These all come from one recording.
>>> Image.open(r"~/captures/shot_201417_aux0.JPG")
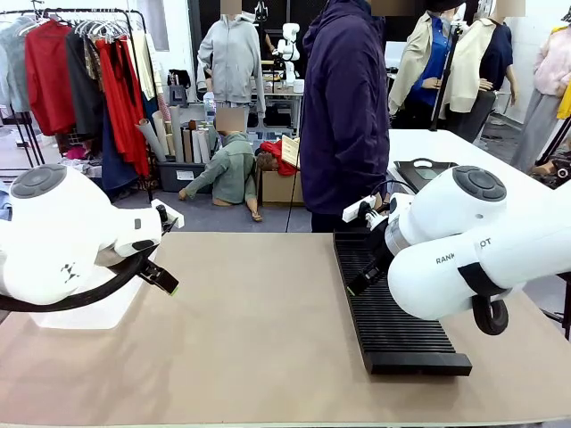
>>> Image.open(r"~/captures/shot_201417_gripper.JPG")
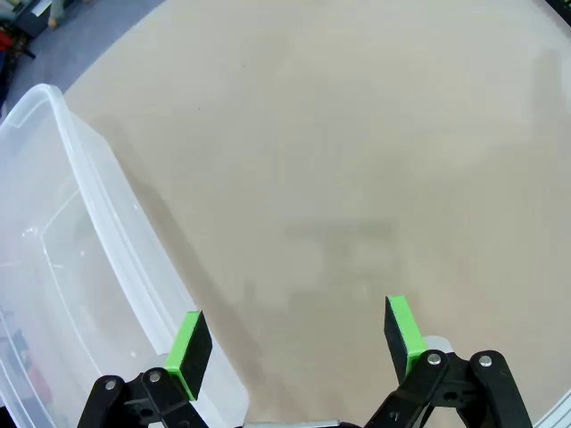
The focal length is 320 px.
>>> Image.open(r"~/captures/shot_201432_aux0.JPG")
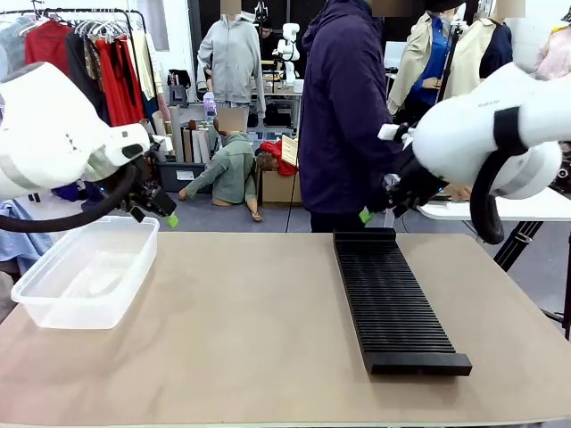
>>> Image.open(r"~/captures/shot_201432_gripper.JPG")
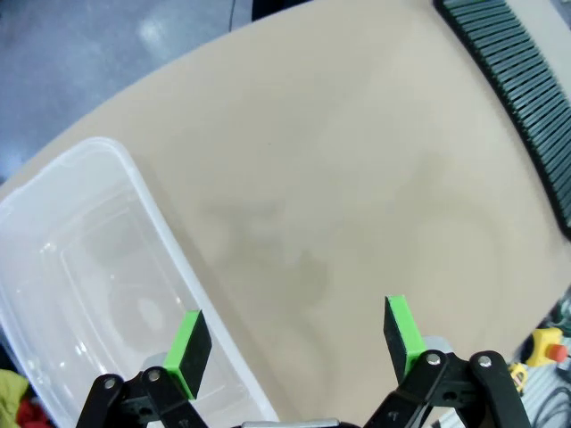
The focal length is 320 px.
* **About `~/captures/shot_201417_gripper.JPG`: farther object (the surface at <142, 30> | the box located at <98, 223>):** surface at <142, 30>
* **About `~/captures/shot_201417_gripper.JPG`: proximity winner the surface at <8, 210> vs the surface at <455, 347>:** surface at <455, 347>
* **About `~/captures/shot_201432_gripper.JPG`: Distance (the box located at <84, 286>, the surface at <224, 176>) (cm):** 21.7
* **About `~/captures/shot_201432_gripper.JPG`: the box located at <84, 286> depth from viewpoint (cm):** 33.2
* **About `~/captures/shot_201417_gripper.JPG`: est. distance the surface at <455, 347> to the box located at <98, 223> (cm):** 27.2
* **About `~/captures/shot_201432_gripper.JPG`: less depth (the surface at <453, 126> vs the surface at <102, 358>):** surface at <102, 358>
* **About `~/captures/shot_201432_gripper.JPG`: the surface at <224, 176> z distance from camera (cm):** 36.0
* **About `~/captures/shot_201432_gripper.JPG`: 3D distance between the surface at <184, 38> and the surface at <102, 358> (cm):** 142.7
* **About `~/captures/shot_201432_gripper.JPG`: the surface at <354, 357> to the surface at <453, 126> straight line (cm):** 32.9
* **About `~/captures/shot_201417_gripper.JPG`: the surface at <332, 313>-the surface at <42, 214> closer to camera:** surface at <332, 313>
